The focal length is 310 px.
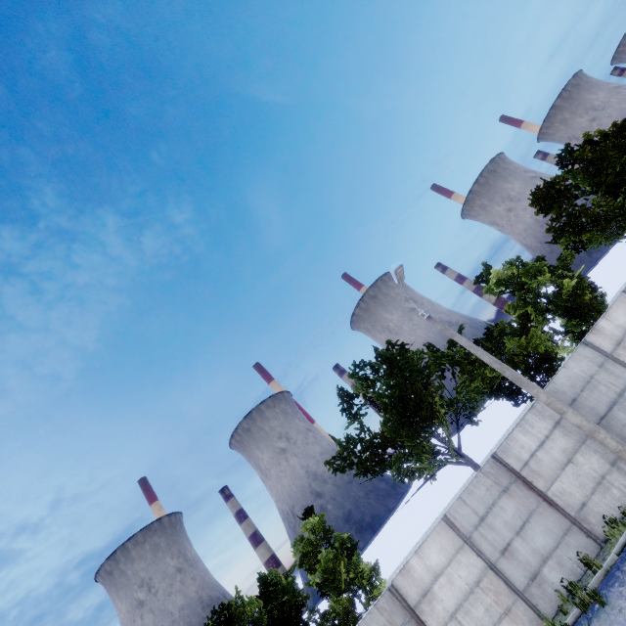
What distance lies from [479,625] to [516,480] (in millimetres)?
4537

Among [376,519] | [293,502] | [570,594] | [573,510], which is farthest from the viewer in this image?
[293,502]

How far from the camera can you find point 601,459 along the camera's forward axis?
1077cm

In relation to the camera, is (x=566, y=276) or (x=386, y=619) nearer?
(x=386, y=619)

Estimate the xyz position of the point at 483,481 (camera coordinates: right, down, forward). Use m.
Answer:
(6.17, 6.10, 11.32)

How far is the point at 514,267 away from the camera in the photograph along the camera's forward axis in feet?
52.7

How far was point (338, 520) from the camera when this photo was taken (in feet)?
236

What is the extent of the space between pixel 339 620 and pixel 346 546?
2.82 metres

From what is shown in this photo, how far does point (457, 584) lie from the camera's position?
1036 cm

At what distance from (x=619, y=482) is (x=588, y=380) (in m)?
3.38

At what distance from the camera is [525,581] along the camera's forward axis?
9.99 metres

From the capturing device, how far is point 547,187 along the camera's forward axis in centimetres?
2000

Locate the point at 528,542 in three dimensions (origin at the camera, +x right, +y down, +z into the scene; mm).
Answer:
(7138, 7591, 10359)

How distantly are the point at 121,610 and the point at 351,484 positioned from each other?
67176mm

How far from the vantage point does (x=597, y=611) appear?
8.42m

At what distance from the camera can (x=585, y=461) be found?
10844mm

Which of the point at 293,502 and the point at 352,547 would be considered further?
the point at 293,502

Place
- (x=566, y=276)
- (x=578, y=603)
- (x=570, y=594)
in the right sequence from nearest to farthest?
(x=578, y=603) < (x=570, y=594) < (x=566, y=276)

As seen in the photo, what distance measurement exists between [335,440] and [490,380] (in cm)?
955

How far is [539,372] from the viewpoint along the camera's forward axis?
16.6 meters

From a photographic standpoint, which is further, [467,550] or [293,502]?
[293,502]

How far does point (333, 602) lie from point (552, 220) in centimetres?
2423

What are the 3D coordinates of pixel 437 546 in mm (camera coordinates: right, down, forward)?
(4336, 8111, 10883)
